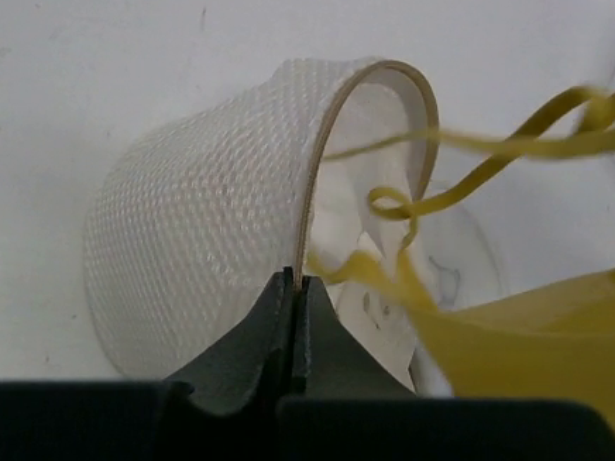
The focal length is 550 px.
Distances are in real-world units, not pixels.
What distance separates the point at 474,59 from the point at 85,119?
0.33 meters

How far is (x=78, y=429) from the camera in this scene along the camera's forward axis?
3.3 centimetres

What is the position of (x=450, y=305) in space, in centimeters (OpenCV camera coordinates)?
(9.8, 5.1, 37.4)

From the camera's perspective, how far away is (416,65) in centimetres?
41.5

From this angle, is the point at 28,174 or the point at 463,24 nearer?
the point at 28,174

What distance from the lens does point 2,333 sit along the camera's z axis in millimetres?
231

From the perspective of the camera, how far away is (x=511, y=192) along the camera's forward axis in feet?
1.48

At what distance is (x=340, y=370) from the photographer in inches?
3.28

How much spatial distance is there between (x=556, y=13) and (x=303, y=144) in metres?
0.51

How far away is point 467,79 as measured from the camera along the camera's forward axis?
0.45 metres

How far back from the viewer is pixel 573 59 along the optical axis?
1.841ft

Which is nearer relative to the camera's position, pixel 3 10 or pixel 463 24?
pixel 3 10

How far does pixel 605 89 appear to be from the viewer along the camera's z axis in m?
0.59

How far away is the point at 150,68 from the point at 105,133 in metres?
0.05

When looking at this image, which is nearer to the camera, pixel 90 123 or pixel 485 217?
pixel 90 123

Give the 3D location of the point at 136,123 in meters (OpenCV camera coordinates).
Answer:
(-0.087, -0.054, 0.281)

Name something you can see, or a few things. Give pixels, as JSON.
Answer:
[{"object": "mesh wall", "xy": [205, 231]}]
